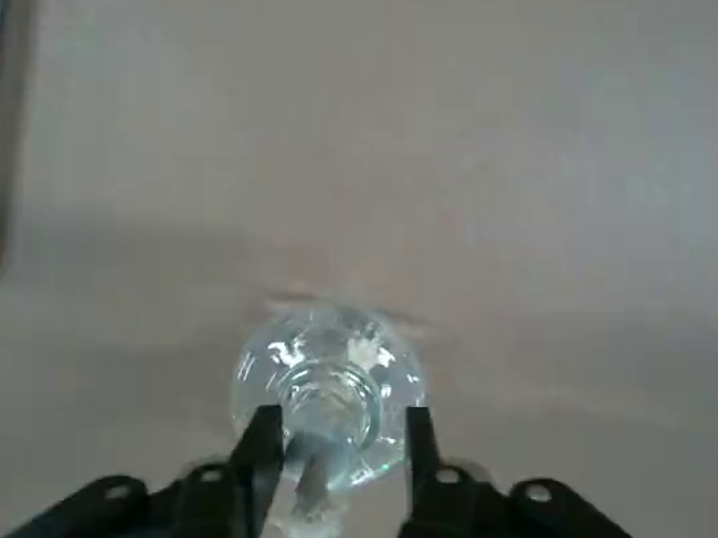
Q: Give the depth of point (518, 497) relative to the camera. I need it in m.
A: Close to 0.100 m.
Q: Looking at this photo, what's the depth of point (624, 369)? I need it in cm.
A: Estimated at 24.9 cm.
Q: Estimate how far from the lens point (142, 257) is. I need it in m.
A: It's 0.243 m away.
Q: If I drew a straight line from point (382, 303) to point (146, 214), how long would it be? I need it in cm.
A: Straight line: 11.8 cm.
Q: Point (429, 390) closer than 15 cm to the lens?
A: no
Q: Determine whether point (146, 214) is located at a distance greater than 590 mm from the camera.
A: no
